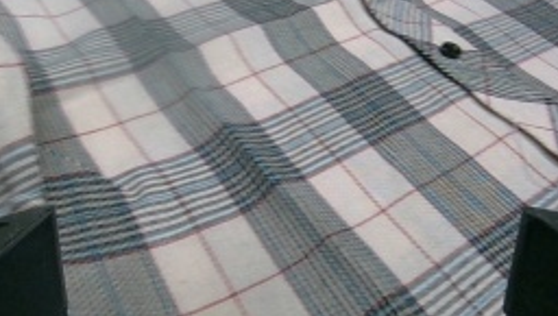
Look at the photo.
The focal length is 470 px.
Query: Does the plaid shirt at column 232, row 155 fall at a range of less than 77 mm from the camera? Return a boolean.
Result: False
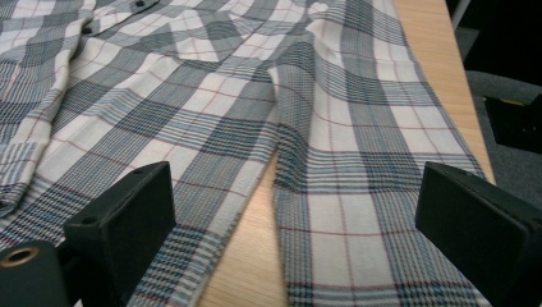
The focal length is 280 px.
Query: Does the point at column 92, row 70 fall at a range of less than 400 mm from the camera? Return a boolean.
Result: True
